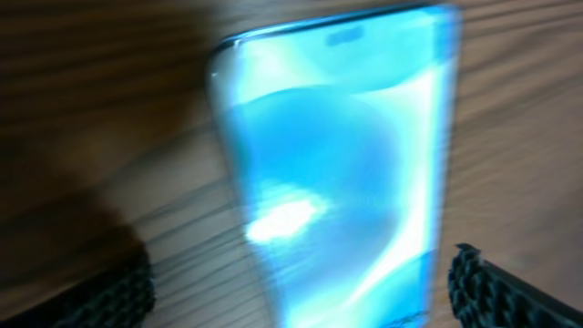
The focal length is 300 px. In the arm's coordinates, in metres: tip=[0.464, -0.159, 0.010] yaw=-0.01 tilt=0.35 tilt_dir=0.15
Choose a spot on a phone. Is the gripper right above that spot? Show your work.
Phone: pixel (331, 89)
Where the gripper would land: (276, 242)
Offset right in the image ≈ 0.018 m
Offset up in the image ≈ 0.054 m
Image right, in the arm's axes = (cos(yaw), sin(yaw)) = (cos(-0.01), sin(-0.01)) = (1.000, -0.010)
Image up, in the arm's axes = (-sin(yaw), cos(yaw)) = (0.010, 1.000)
Move = offset right × image right + offset up × image up = 0.018 × (1.000, -0.010) + 0.054 × (0.010, 1.000) = (0.019, 0.054) m
Target = tip + move = (0.464, -0.159) + (0.019, 0.054) = (0.483, -0.105) m
Length of the move = √(0.019² + 0.054²) = 0.057 m
Lined up (within 0.02 m)? 0.057 ≥ 0.02, so no
